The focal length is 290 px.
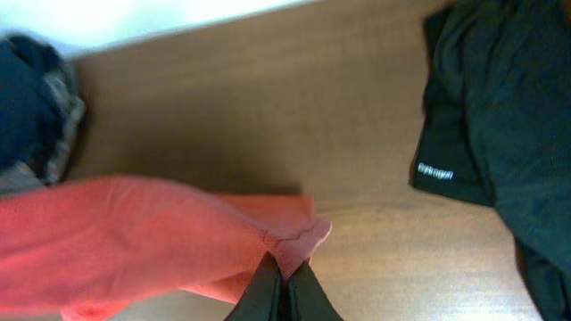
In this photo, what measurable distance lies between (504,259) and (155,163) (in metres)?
0.590

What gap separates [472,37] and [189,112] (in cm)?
50.3

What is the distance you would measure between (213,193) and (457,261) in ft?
1.306

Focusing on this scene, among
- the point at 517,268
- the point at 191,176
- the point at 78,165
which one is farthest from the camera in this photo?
the point at 78,165

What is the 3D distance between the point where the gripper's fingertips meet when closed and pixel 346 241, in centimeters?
38.3

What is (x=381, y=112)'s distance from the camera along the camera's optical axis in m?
0.487

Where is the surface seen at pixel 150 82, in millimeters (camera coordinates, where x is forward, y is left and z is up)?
(594, 273, 160)

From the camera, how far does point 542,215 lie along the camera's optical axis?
394 millimetres

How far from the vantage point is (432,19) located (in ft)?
1.639

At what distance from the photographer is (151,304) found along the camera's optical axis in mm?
492

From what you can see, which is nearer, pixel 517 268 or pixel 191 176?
pixel 517 268

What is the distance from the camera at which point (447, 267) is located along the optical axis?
418 millimetres

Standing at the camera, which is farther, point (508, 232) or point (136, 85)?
point (136, 85)

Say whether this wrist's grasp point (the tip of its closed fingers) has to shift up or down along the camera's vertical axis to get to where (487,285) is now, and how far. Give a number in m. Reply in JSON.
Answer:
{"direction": "down", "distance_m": 0.143}

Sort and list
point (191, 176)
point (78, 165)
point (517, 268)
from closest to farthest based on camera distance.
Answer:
point (517, 268), point (191, 176), point (78, 165)

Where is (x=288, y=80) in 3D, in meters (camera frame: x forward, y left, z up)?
(0.534, -0.011, 0.146)

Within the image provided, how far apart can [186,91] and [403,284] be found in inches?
20.13

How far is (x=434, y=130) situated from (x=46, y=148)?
0.703 meters

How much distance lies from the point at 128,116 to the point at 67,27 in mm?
215

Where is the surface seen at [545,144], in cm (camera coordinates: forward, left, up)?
(40.9, -37.5, 2.3)

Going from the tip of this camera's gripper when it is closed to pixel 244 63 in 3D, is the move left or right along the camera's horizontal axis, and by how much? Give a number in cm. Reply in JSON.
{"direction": "left", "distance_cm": 7.3}

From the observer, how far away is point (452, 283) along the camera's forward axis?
1.353 ft

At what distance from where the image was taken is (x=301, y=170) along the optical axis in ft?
1.614

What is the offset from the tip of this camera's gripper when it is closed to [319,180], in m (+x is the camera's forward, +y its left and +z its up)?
(0.387, -0.061, 0.000)

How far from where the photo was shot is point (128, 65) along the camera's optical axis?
0.615 meters

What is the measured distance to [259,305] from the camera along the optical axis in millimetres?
59

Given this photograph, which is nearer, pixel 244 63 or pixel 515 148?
pixel 515 148
